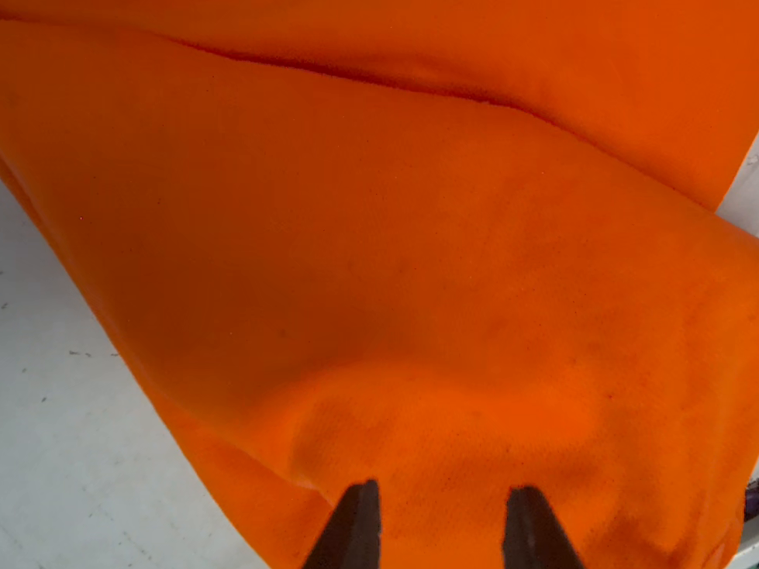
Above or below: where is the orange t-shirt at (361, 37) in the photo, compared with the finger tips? Above
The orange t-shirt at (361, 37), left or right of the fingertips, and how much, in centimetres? Left by 2.7 cm
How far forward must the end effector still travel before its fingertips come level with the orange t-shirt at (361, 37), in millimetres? About 103 mm
